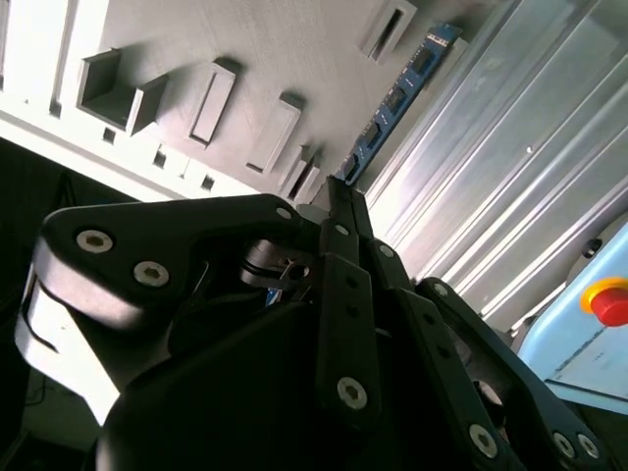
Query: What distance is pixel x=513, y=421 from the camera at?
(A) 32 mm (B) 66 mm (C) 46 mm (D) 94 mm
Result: (D)
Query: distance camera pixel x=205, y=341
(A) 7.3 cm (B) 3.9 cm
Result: (A)
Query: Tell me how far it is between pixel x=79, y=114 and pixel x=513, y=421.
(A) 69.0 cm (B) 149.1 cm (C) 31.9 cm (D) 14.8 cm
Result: (C)
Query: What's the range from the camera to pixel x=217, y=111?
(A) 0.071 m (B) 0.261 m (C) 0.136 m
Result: (B)
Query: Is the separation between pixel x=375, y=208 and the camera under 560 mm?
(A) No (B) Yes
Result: (B)
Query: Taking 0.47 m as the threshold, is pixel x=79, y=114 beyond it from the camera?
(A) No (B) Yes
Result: (A)
